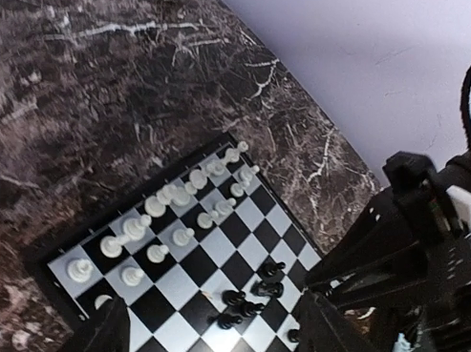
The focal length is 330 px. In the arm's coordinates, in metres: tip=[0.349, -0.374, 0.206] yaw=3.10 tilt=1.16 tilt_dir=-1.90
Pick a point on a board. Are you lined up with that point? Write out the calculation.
Board: at (175, 304)
Spot straight below the gripper: (84, 331)
Error right in the image: about 0.073 m
Error up in the image: about 0.032 m
Image right, in the arm's axes = (cos(yaw), sin(yaw)) = (cos(3.10), sin(3.10)) = (-0.999, 0.042)
Image up, in the arm's axes = (-sin(yaw), cos(yaw)) = (-0.042, -0.999)
Move = error right * image right + error up * image up = 0.073 * (-0.999, 0.042) + 0.032 * (-0.042, -0.999) = (-0.074, -0.029) m
Goal = tip + move = (0.349, -0.374) + (-0.074, -0.029) = (0.275, -0.403) m
Distance to move = sqrt((-0.074)^2 + (-0.029)^2) = 0.079 m
Lined up (within 0.02 m)? 0.079 >= 0.02, so no
